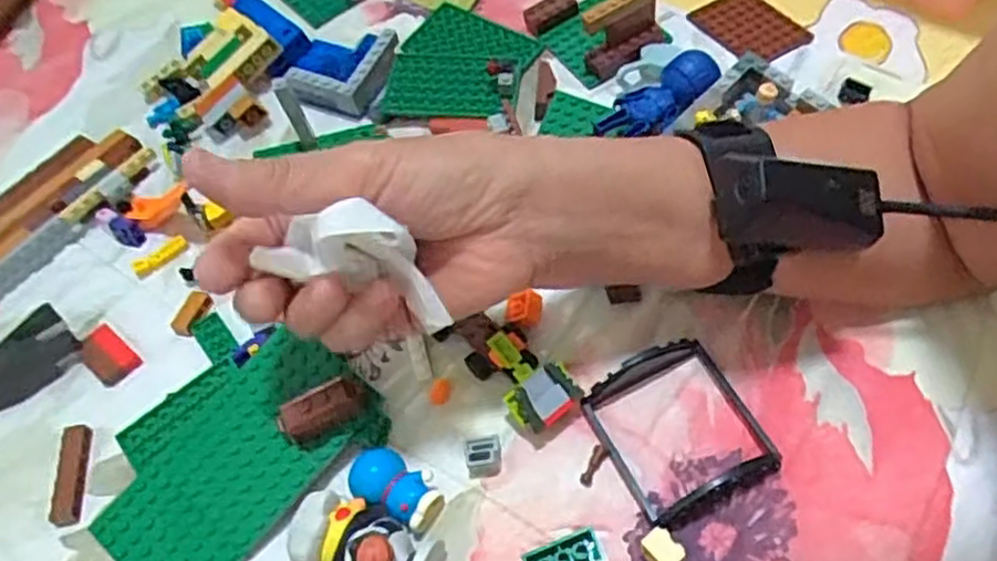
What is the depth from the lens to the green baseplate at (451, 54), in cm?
49.4
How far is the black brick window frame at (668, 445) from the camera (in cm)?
35.1
